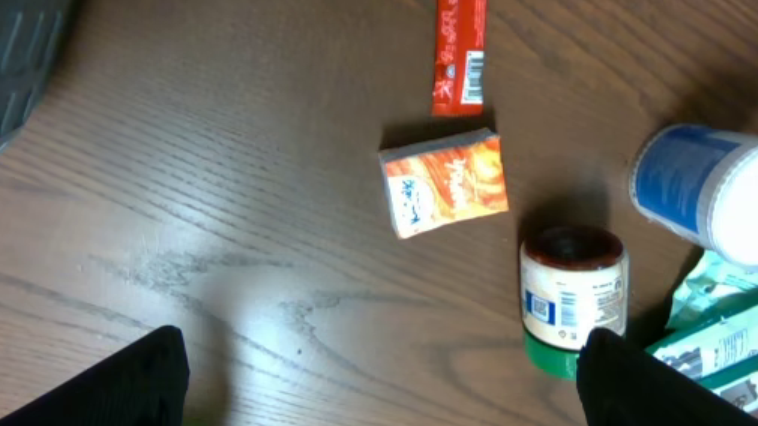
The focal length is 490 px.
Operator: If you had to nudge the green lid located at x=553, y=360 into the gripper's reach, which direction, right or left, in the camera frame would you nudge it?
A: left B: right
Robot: A
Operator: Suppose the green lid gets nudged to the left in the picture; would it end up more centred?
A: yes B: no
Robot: A
